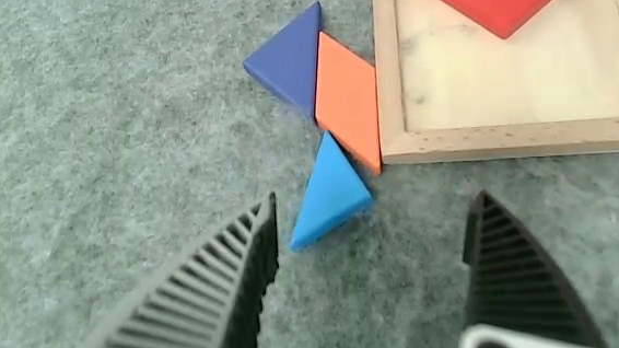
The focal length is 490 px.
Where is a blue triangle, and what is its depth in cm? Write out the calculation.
Pixel: (329, 198)
Endpoints: (305, 189), (366, 209)
Span in the image = √((366 − 305)² + (209 − 189)²) = 64 px
Actual span ≈ 2.4 cm
Depth = focal length × actual span / span in the image = 490 × 2.4 / 64 = 18.4 cm
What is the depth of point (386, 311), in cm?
16.7
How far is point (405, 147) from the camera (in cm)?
18.8
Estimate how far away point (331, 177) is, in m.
0.183
